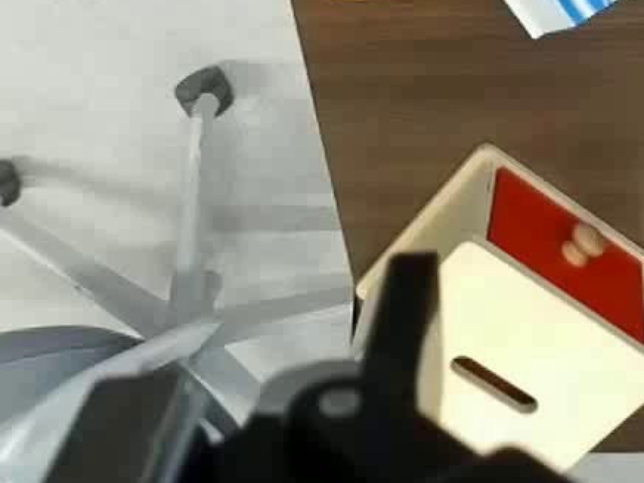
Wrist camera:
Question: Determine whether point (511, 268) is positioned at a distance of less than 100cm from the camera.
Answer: yes

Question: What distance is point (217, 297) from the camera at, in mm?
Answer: The depth is 1764mm.

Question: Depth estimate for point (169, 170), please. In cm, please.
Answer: It's roughly 165.8cm from the lens.

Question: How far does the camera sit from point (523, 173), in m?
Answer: Roughly 0.666m.

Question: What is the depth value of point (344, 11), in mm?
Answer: Its depth is about 640mm.

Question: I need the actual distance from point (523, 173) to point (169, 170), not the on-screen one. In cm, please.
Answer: ~105.0cm

